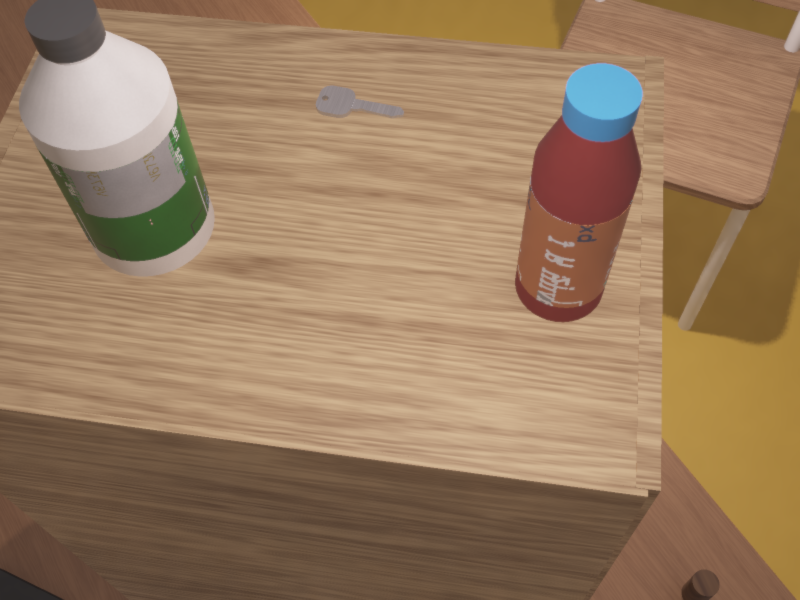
far object the key at [349, 103] vs the cylinder at [701, 586]: The cylinder
depth at the bottle at [114, 141]: 408 millimeters
the point at [62, 71] z distance from camera: 394 millimeters
camera depth of the point at [710, 99]: 1694 millimeters
camera-to-point at [34, 595] distance: 951 millimeters
which farther the point at [538, 160] or the point at [577, 27]: The point at [577, 27]
measured depth of the point at [55, 27]: 382 millimeters
